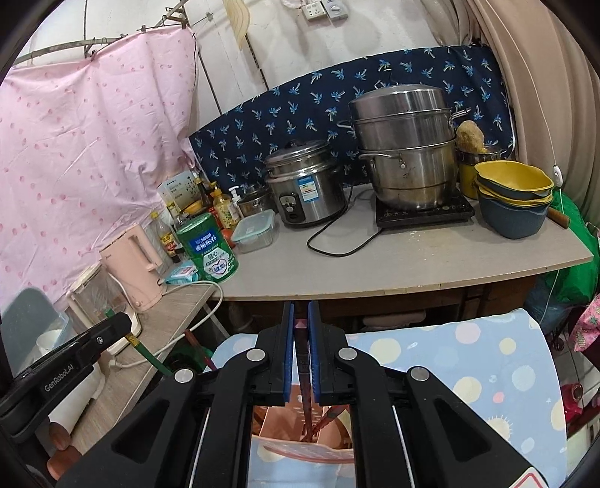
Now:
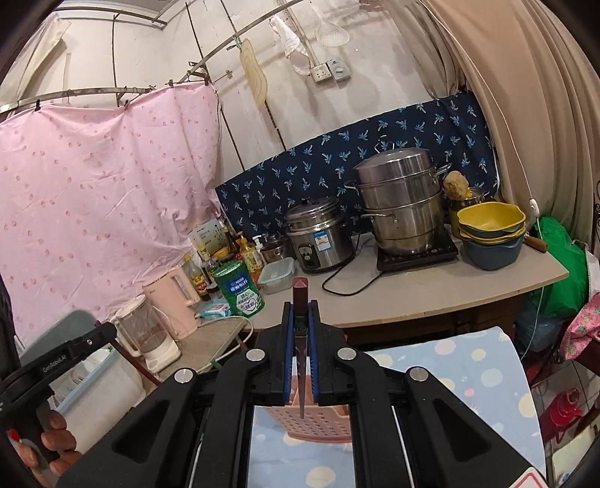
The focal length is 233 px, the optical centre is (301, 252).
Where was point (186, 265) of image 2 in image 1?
[153, 223]
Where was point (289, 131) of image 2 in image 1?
[274, 71]
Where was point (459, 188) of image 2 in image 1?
[475, 139]
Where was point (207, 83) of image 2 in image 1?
[184, 27]
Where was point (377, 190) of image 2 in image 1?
[379, 126]
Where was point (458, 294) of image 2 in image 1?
[478, 264]
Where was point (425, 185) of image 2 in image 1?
[437, 127]
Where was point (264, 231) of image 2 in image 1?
[242, 182]
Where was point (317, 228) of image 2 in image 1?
[302, 173]
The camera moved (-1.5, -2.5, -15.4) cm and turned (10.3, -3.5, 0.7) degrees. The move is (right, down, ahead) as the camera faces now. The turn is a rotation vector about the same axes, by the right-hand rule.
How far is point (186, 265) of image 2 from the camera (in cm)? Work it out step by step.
In image 1: (153, 223)
Lens distortion: too large to triangulate
Depth ~ 106.2 cm
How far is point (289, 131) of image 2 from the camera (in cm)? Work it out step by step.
In image 1: (274, 71)
Lens distortion: too large to triangulate
Depth ~ 111.7 cm
